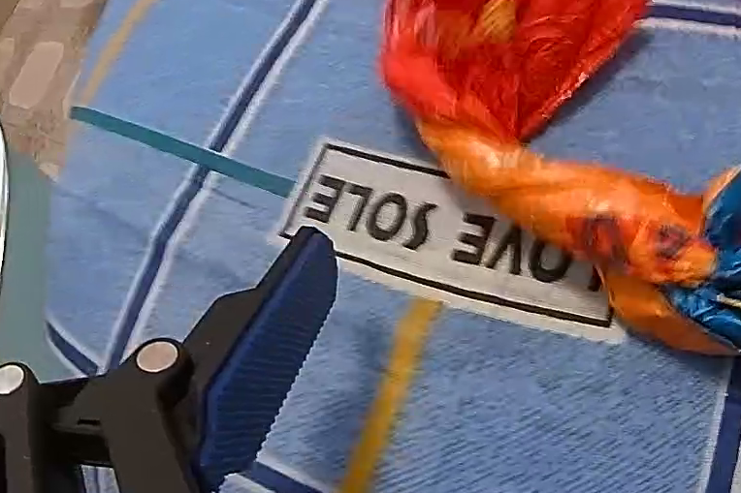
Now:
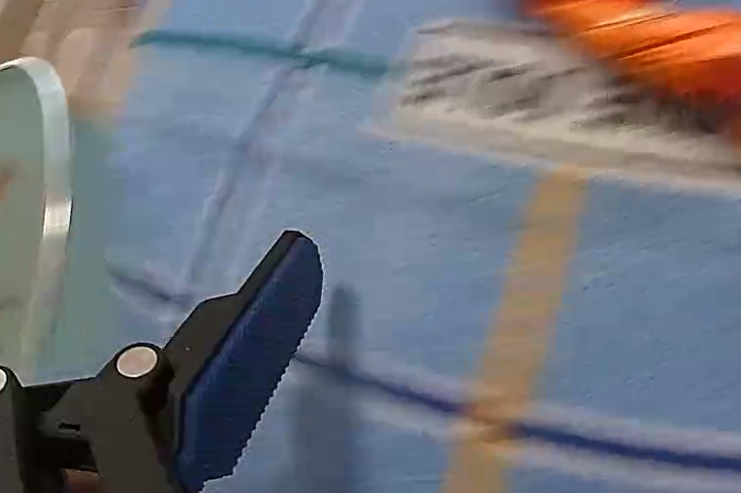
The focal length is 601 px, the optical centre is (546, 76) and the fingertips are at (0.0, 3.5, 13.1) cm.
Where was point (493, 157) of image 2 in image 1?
[376, 278]
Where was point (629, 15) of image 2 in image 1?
[507, 158]
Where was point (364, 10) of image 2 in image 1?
[275, 118]
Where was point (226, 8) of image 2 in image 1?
[153, 97]
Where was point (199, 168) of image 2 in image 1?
[121, 252]
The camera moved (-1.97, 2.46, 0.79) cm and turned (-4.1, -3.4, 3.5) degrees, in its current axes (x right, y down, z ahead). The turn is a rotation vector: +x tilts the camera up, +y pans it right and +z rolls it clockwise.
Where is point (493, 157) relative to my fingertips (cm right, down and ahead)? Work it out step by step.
Same point in image 1: (376, 278)
Lens distortion: too large to triangulate
Depth by eye ≈ 13.8 cm
Right of the camera = (x − centre x) × depth ÷ focal length = (493 − 546) × 13.8 ÷ 601 = -1.2 cm
Down from the camera = (y − centre y) × depth ÷ focal length = (157 − 76) × 13.8 ÷ 601 = 1.9 cm
From the fingertips = (right, down, depth) − fingertips = (-1.2, 1.9, 13.8) − (0.0, 3.5, 13.1) = (-1.2, -1.6, 0.7) cm
Would the fingertips close on that exact spot? maybe
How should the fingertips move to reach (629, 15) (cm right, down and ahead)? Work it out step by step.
Same point in image 1: (507, 158)
Lens distortion: small
With the camera's turn undone = (507, 158) rotated by (4.1, 3.4, -3.5) degrees = (547, 116)
Shift in y = 116 − 15 = 101 px
Pixels from centre = 116 − 76 = 40 px
Depth = (focal length × move down − pixels from centre × move ahead) ÷ shift = (601 × 2.46 − 40 × 0.79) ÷ 101 = (1478.46 − 31.6) ÷ 101 = 1446.86 ÷ 101 = 14.3 cm
Right of the camera = (x − centre x) × depth ÷ focal length = (629 − 546) × 14.3 ÷ 601 = 2.0 cm
Down from the camera = (y − centre y) × depth ÷ focal length = (15 − 76) × 14.3 ÷ 601 = -1.5 cm
From the fingertips = (right, down, depth) − fingertips = (2.0, -1.5, 14.3) − (0.0, 3.5, 13.1) = (2.0, -5.0, 1.2) cm
Would the fingertips close on that exact spot? no
